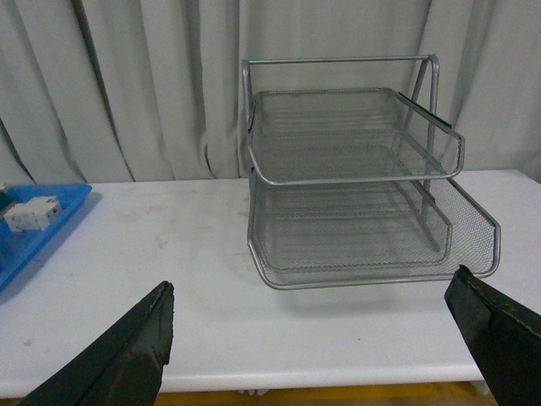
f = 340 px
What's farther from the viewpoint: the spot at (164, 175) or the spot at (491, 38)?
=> the spot at (164, 175)
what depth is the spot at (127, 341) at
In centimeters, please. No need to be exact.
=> roughly 7 cm
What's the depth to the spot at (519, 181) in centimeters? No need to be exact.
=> roughly 71 cm
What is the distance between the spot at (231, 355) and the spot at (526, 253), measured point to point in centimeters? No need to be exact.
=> roughly 47 cm
